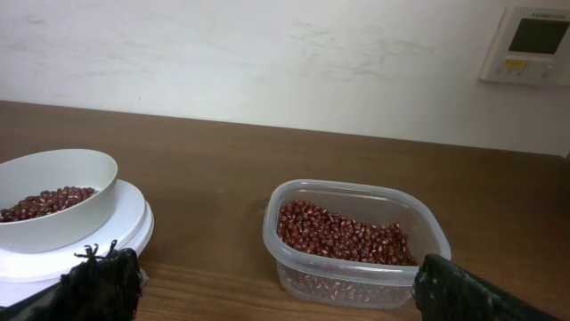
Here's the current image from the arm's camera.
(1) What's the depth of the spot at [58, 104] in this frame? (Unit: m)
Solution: I'd say 0.646 m.
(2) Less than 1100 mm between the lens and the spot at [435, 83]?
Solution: yes
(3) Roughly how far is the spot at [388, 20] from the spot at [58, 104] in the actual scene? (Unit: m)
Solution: Roughly 0.720 m in a straight line.
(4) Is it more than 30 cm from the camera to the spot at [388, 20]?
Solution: yes
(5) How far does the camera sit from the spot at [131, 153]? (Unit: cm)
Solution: 48.9 cm, roughly.
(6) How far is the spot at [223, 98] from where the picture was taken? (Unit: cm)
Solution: The depth is 61.0 cm.
